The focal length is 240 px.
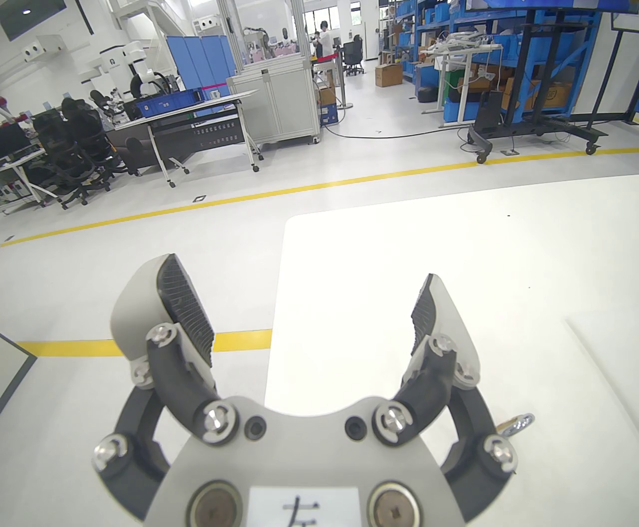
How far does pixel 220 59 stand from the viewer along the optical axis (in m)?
6.432

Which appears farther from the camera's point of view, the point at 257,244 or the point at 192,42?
the point at 192,42

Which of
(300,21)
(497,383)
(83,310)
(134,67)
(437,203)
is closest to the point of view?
(497,383)

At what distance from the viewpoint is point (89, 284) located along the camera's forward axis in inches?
69.89

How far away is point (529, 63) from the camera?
1.952m

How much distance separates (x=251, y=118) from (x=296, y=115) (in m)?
0.558

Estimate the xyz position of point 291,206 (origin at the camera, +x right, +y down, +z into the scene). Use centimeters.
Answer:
(-15.9, -48.8, 202.2)

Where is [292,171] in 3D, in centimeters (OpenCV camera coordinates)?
(-19.6, -99.3, 253.5)

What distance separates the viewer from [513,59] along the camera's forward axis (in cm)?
204.5

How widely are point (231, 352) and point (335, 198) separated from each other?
1421 mm

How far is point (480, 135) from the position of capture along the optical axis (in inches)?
79.73

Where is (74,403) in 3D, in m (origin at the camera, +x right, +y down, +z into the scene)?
(-1.185, 0.696, 1.093)

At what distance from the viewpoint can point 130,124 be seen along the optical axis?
2514 millimetres

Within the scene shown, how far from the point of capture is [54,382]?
119.4 centimetres

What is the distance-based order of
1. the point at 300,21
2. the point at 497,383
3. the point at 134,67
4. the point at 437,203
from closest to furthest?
the point at 497,383 → the point at 437,203 → the point at 300,21 → the point at 134,67

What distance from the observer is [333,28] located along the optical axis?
18.595ft

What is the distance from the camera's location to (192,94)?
2.359 m

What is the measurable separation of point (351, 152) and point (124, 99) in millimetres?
3307

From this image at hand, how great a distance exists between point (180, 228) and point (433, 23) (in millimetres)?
4856

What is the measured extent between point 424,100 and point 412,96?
40.1 cm

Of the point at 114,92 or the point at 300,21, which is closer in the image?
the point at 300,21

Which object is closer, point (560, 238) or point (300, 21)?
point (560, 238)

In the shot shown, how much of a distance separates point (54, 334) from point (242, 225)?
1.466 metres
